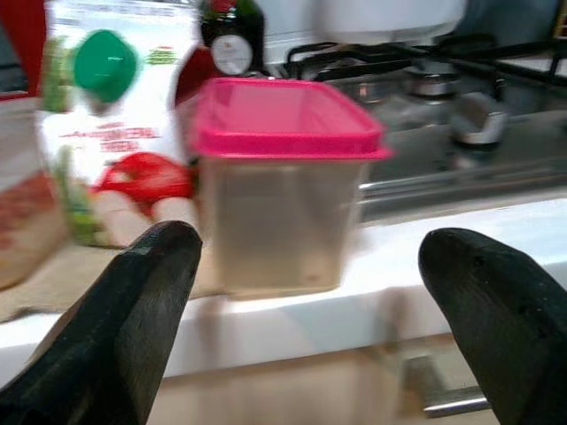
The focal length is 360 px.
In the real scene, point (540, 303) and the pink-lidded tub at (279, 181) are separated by 9 cm, point to point.
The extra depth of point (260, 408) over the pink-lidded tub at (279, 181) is 5 cm.
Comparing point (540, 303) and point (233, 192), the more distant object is point (233, 192).
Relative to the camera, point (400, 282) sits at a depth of 16 cm.
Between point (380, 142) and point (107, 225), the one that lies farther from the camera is point (107, 225).
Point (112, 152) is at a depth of 15 cm.
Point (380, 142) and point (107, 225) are 13 cm apart.
